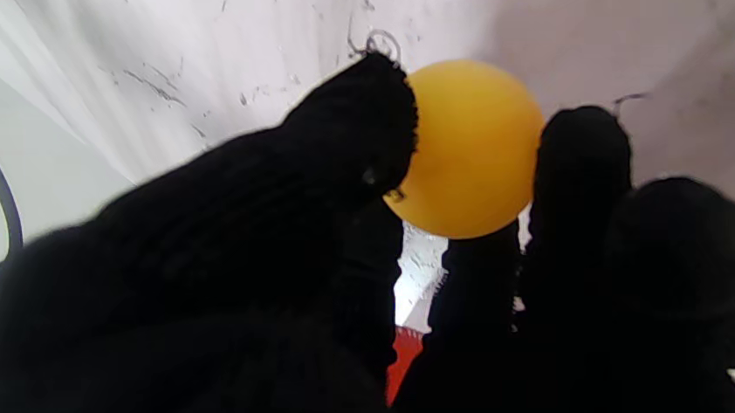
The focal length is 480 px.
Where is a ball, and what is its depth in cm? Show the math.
Location: (464, 194)
Opposite edges: (451, 238), (483, 63)
Size in the image = sqrt((483 - 451)**2 + (238 - 63)**2) = 178 px
Physical size ~ 4.3 cm
Depth = focal length * physical size / size in the image = 480 * 4.3 / 178 = 11.6 cm
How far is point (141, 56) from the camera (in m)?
0.307
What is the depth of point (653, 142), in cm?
14.3
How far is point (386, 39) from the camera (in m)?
0.170
